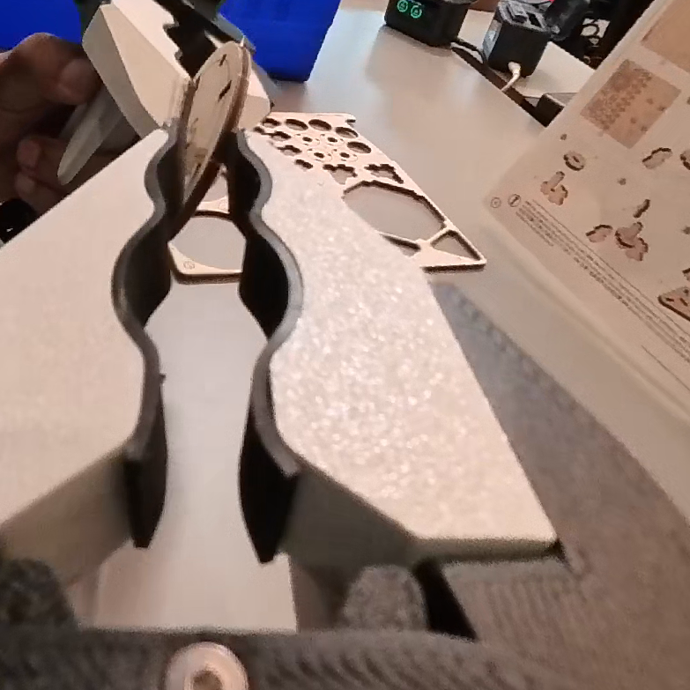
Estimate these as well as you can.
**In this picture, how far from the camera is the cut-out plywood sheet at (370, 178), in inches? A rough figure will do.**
18 inches.

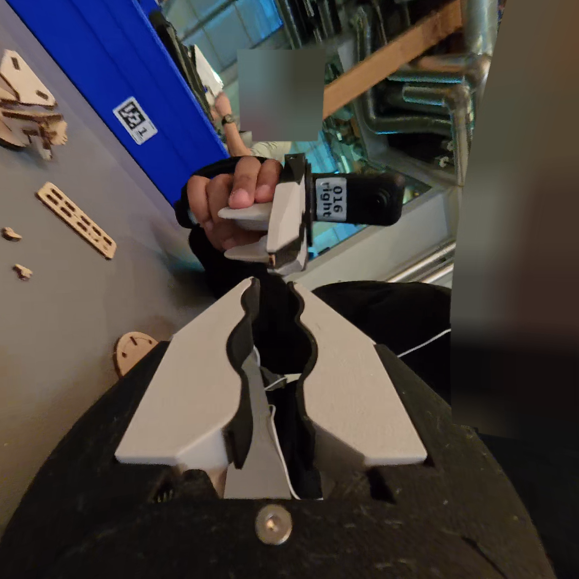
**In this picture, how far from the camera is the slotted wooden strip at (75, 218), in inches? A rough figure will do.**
8 inches.

